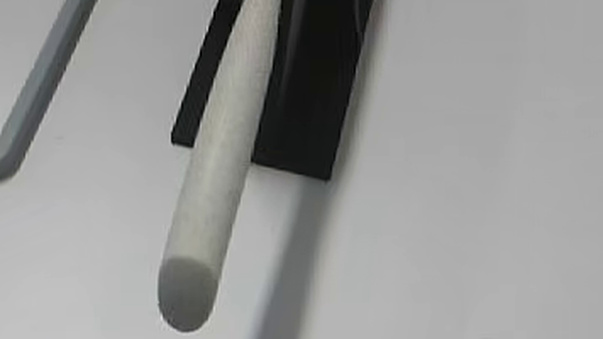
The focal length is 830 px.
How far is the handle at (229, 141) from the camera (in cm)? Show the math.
Physical span ~ 1.8 cm
Opposite edges: (198, 133), (252, 147)
Span in pixels = sqrt((252 - 198)**2 + (147 - 133)**2) = 56 px
Distance from the camera = focal length * physical span / span in pixels = 830 * 1.8 / 56 = 26.7 cm
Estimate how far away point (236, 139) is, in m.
0.260
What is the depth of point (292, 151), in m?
0.393
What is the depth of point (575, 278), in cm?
38.1
